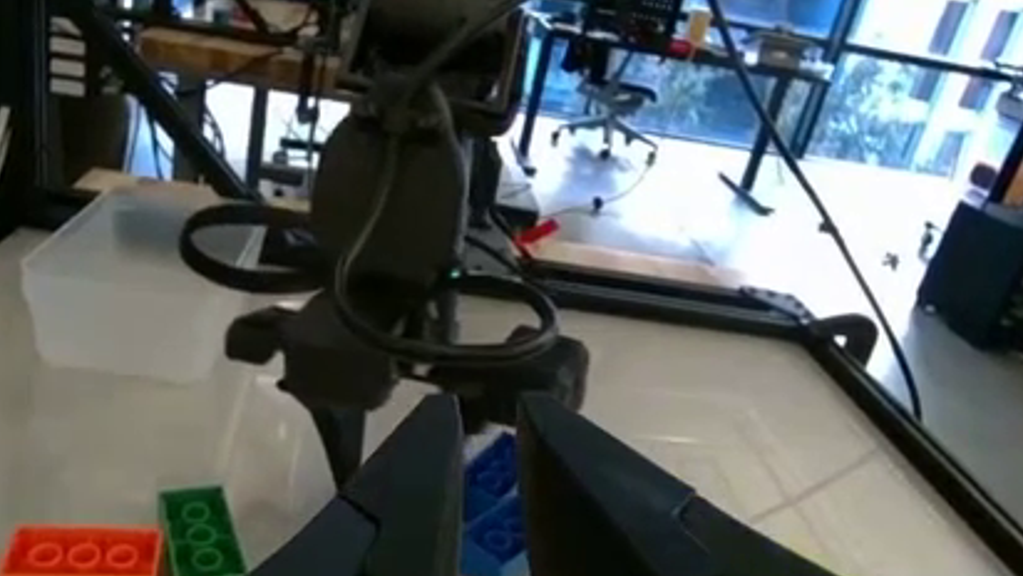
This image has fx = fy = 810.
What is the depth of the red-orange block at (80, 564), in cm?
33.0
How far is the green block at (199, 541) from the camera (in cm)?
36.7
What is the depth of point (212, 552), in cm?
36.6
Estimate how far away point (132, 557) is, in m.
0.357
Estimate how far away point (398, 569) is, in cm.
6.3
